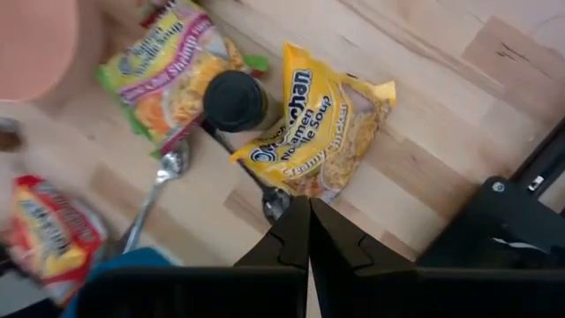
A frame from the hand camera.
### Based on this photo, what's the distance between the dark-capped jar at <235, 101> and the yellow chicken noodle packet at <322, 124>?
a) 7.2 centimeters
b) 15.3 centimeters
a

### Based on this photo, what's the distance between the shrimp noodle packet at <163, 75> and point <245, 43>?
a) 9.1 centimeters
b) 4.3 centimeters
a

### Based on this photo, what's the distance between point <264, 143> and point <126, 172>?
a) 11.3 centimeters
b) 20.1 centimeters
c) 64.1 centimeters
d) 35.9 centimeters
b

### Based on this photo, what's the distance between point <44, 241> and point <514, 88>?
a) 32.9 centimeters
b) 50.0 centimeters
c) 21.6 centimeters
b

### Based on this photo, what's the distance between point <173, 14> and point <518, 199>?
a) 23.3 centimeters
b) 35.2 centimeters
b

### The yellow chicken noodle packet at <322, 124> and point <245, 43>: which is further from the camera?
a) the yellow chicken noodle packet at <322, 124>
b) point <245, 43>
b

